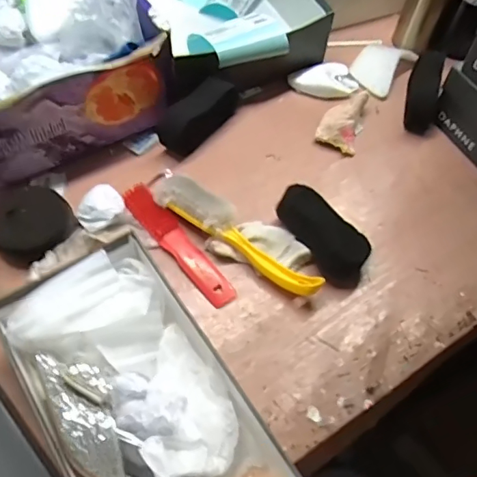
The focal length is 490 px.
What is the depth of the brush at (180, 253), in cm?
59.9
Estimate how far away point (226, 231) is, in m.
0.571
